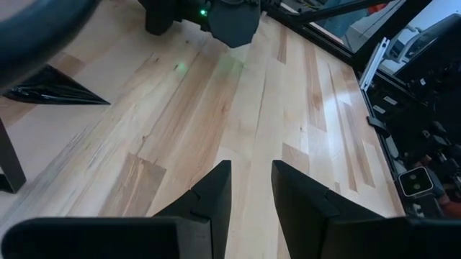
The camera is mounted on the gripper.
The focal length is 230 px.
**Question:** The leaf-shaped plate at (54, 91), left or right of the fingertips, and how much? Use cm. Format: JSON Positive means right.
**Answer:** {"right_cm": -18.5}

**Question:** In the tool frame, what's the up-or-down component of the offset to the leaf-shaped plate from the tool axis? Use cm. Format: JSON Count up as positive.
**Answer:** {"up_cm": 1.6}

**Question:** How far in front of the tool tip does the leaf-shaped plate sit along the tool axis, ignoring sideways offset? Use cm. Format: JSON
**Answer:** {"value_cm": 12.9}

